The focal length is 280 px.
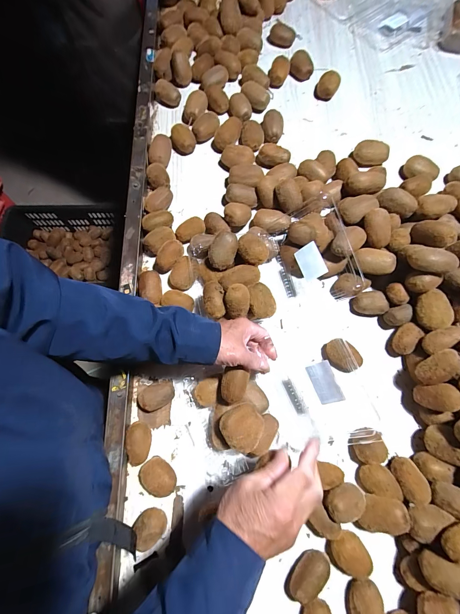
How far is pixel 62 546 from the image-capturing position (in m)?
0.230

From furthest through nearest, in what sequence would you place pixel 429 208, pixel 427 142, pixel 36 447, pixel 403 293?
pixel 427 142 → pixel 429 208 → pixel 403 293 → pixel 36 447

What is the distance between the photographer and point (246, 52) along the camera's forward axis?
776 millimetres

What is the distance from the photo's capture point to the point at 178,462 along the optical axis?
450 millimetres

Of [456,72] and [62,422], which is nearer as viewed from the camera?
[62,422]

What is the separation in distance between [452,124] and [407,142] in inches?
5.92

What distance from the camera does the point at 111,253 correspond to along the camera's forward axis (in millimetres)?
1288

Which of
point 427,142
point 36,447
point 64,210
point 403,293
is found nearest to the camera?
point 36,447

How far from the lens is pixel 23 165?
1.661 m

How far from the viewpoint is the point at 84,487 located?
273mm

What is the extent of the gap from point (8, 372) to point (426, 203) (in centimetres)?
68.0

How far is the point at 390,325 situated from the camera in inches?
20.02

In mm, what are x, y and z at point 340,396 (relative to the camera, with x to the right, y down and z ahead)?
(154, 125, 396)

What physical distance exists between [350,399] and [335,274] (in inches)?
8.96

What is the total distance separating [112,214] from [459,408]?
130.2 cm

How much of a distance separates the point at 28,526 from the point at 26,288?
20.7 cm

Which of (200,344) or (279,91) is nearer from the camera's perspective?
(200,344)

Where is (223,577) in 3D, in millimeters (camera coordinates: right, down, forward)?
(-6, 253, 265)

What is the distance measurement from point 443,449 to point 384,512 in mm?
131

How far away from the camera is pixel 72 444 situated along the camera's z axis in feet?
0.867

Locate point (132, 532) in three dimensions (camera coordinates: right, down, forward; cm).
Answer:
(-13.3, 30.6, 38.4)

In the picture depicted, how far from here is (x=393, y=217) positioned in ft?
1.753
